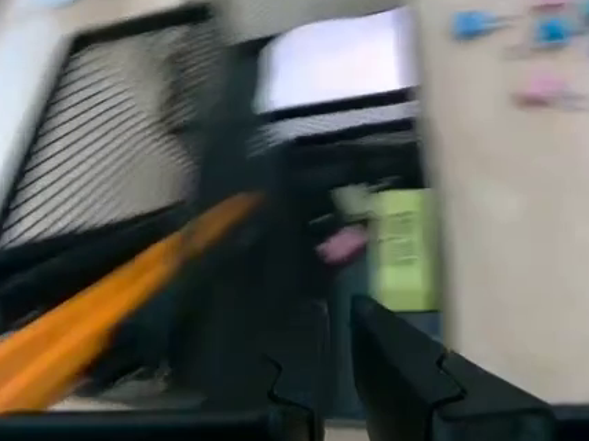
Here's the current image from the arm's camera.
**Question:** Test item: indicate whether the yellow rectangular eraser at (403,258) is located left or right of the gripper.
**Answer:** right

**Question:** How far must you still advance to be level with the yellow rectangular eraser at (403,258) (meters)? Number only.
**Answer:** 0.071

